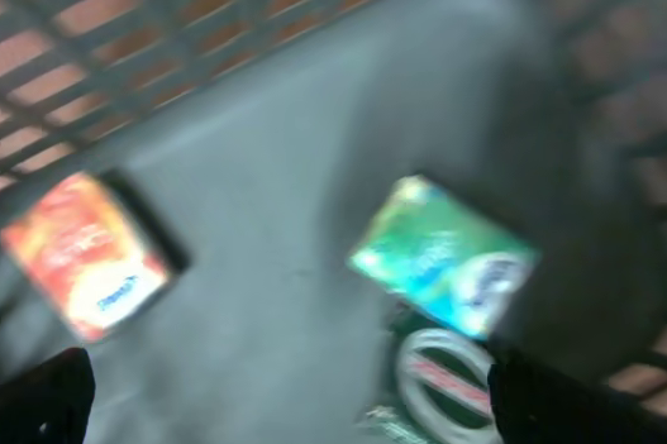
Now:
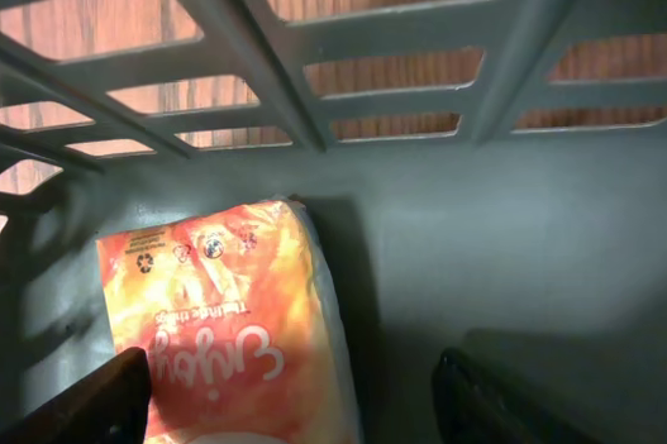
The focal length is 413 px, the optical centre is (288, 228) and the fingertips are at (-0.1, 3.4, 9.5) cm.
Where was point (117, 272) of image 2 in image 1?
[15, 237]
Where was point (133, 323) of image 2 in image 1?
[32, 254]
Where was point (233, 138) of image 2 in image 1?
[45, 157]
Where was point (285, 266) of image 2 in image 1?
[90, 197]
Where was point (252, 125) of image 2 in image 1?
[50, 146]
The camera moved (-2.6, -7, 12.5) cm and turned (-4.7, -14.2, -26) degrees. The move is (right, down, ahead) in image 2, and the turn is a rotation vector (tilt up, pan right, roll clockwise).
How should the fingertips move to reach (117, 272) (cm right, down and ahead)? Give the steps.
Match in image 1: (15, 237)
Lens distortion: small
Corrected for the turn = (15, 237) rotated by (4.7, 14.2, 26) degrees = (166, 118)
Disparity in y = 118 - 272 = -154 px
Pixels from centre = 118 - 228 = -110 px
Depth = (focal length · move down - pixels from centre · move ahead) / disparity = (413 · (-7) - (-110) · 12.5) / (-154) = (-2891 - (-1375)) / (-154) = -1516 / (-154) = 9.8 cm
Right of the camera = (x - centre x) · depth / focal length = (117 - 288) · 9.8 / 413 = -4.1 cm
Down from the camera = (y - centre y) · depth / focal length = (272 - 228) · 9.8 / 413 = 1.0 cm
Offset = (right, down, depth) - fingertips = (-4.1, 1.0, 9.8) - (-0.1, 3.4, 9.5) = (-4.0, -2.4, 0.3) cm
Between the fingers? no
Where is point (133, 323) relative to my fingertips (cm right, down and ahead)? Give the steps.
Match in image 1: (32, 254)
Lens distortion: small
Corrected for the turn = (32, 254) rotated by (4.7, 14.2, 26) degrees = (172, 138)
Disparity in y = 138 - 323 = -185 px
Pixels from centre = 138 - 228 = -90 px
Depth = (focal length · move down - pixels from centre · move ahead) / disparity = (413 · (-7) - (-90) · 12.5) / (-185) = (-2891 - (-1125)) / (-185) = -1766 / (-185) = 9.5 cm
Right of the camera = (x - centre x) · depth / focal length = (133 - 288) · 9.5 / 413 = -3.6 cm
Down from the camera = (y - centre y) · depth / focal length = (323 - 228) · 9.5 / 413 = 2.2 cm
Offset = (right, down, depth) - fingertips = (-3.6, 2.2, 9.5) - (-0.1, 3.4, 9.5) = (-3.5, -1.2, 0.0) cm
Between the fingers? maybe
